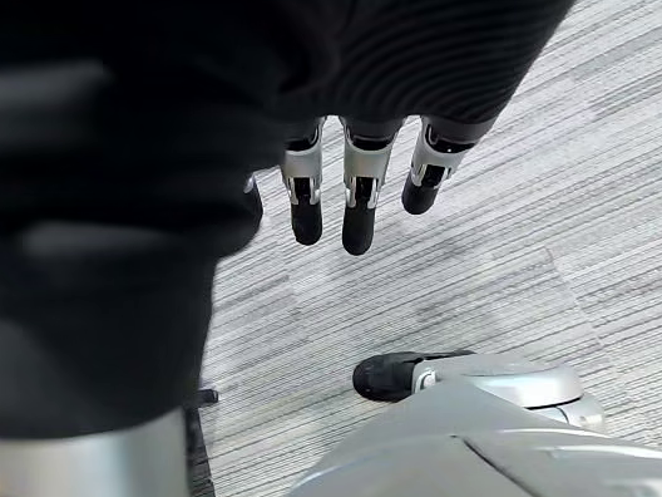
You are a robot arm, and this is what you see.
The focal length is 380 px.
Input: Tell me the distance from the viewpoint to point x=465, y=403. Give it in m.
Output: 0.221 meters
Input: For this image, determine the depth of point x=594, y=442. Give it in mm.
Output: 125 millimeters
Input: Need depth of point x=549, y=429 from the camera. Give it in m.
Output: 0.145 meters
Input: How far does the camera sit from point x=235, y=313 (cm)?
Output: 64.9 centimeters
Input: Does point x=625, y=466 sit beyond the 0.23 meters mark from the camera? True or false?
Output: False
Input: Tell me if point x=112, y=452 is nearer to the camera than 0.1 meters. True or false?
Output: True
